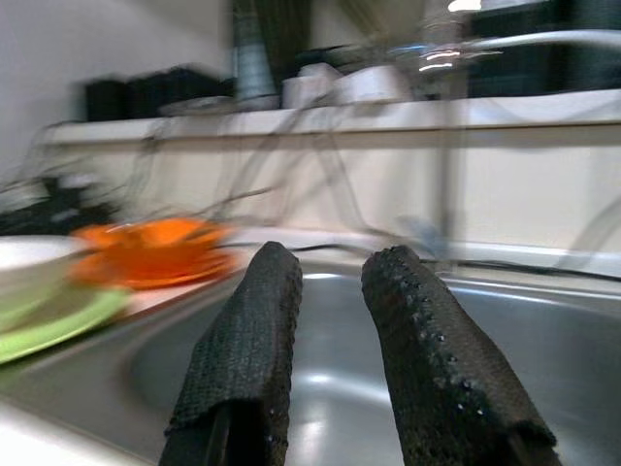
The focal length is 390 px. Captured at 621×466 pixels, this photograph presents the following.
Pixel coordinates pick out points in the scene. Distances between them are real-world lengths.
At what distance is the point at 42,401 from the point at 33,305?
0.447 ft

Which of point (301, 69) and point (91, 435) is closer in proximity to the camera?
point (91, 435)

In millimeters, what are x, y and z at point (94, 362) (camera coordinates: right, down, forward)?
(-170, 105, 308)

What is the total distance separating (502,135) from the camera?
0.518 m

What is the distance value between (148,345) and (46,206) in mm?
584

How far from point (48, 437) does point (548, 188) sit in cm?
55.2

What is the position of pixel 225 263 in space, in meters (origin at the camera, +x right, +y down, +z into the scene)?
(-0.122, 0.049, 0.567)

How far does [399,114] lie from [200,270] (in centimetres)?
36.1

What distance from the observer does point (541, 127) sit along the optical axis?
0.498m

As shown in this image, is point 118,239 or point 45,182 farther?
point 45,182

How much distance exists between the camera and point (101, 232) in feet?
1.703

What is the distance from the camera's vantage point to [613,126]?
469 millimetres

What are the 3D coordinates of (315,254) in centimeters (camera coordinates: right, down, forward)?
(1.0, 4.2, 64.3)

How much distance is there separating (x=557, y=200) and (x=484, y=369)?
52.0 cm

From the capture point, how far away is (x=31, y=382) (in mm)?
272

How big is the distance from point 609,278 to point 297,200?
0.460 meters

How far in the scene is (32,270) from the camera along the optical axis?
1.081 feet

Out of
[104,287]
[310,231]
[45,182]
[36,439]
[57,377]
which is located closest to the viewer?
[36,439]

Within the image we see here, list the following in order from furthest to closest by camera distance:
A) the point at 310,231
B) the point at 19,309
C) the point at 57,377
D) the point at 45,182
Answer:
the point at 45,182
the point at 310,231
the point at 19,309
the point at 57,377

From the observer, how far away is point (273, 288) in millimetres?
78

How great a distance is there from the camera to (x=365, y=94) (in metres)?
0.568

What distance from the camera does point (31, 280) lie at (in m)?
0.332

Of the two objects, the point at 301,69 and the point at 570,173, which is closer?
the point at 570,173
